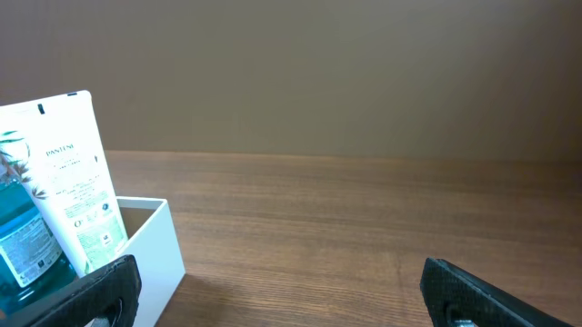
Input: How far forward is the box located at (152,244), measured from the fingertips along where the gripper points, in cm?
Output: Close to 14.3 cm.
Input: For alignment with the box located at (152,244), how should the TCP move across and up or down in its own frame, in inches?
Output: The gripper should go 5.0 in left and 4.4 in down.
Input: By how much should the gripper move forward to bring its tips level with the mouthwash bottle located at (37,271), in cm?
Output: Close to 14.3 cm.
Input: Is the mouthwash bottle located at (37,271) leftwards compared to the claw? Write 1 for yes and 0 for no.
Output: 1
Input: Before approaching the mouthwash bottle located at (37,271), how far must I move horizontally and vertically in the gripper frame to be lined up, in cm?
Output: Shift 24.7 cm left and 14.5 cm down.
